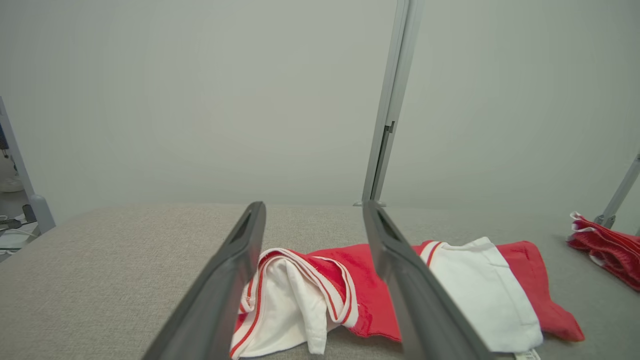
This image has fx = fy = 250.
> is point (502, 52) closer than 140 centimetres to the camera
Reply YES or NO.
YES
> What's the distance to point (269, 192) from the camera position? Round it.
75 centimetres
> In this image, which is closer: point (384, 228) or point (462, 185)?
point (384, 228)
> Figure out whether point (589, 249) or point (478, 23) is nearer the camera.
point (589, 249)
